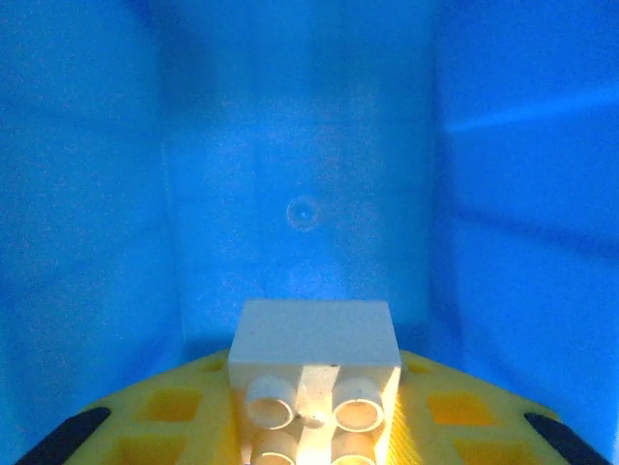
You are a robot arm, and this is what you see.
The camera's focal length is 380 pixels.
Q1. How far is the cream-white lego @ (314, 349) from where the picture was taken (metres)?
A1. 0.073

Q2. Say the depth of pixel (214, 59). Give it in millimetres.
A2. 167

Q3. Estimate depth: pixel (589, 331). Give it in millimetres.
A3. 91

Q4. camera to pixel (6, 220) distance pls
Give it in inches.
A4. 3.6

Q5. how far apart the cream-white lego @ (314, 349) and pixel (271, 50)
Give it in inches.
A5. 5.6

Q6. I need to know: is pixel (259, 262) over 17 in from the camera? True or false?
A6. false

